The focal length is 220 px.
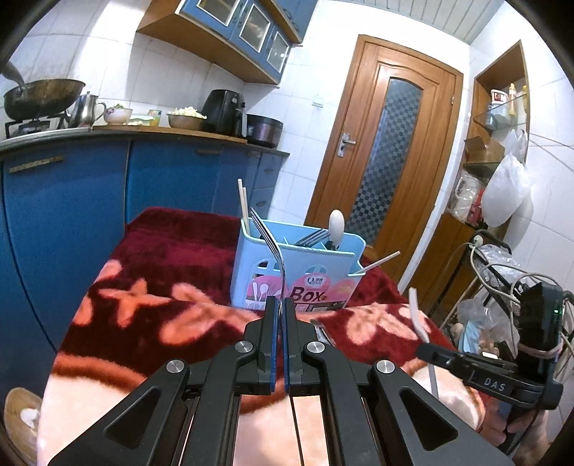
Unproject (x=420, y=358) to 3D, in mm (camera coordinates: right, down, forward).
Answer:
(137, 112, 167)

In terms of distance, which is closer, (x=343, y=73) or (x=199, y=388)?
(x=199, y=388)

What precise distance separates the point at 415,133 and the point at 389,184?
435 millimetres

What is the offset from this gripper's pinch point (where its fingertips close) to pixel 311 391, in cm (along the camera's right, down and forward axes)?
(1.0, 1.6, -6.6)

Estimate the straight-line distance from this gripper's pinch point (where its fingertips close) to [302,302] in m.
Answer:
0.181

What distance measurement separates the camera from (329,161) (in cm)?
146.7

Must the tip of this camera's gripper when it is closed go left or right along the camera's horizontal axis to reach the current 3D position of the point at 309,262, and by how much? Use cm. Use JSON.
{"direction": "right", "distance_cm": 3.4}

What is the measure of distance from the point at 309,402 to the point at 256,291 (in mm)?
149

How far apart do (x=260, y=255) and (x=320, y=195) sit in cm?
140.0

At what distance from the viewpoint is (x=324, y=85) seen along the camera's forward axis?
4.210 ft

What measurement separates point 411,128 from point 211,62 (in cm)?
142.4

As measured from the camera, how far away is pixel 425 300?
1.091 meters

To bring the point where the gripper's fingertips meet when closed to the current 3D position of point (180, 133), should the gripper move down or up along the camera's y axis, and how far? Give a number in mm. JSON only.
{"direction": "up", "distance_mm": 389}

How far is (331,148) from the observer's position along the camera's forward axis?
1432mm

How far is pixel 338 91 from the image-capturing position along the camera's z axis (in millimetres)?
1271

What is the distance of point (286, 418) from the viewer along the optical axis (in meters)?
0.157

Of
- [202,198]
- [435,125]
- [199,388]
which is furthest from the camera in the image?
[435,125]

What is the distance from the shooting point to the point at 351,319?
0.316 meters

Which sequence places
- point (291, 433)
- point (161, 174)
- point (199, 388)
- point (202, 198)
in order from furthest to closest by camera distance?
1. point (202, 198)
2. point (161, 174)
3. point (291, 433)
4. point (199, 388)

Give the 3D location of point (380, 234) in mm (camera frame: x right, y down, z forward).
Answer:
(720, -83, 1510)

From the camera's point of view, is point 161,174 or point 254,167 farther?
point 254,167

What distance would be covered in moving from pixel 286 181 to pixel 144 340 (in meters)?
1.559

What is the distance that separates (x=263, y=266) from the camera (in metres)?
0.259

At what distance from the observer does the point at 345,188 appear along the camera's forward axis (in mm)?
1495

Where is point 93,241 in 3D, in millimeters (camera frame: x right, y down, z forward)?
(-518, -10, 445)

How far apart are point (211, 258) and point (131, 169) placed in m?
0.406
